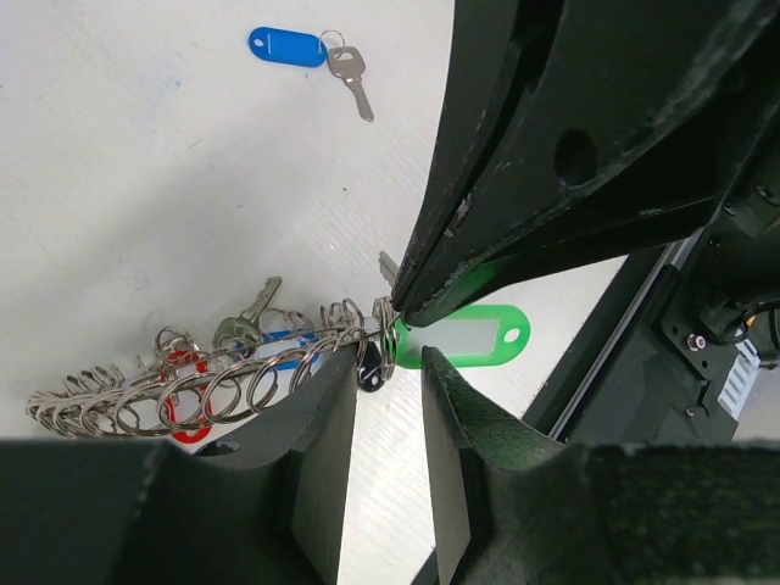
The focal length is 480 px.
Input: To move the view from the silver key at (345, 60) over to the green tag at (480, 335), should the camera pan right or left?
Output: right
Input: In a Ken Burns effect going from the blue tag at (277, 45) to the green tag at (480, 335), does the view drift right or left?
Output: right
